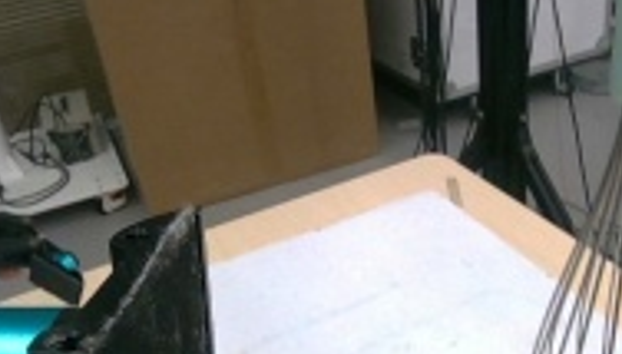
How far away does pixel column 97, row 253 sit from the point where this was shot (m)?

approximately 1.945m

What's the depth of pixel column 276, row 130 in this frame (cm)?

approximately 212.8cm

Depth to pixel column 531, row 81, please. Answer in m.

approximately 2.585m

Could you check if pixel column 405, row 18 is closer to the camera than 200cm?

nope

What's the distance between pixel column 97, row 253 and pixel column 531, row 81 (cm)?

approximately 160.3cm

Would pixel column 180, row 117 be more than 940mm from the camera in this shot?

yep

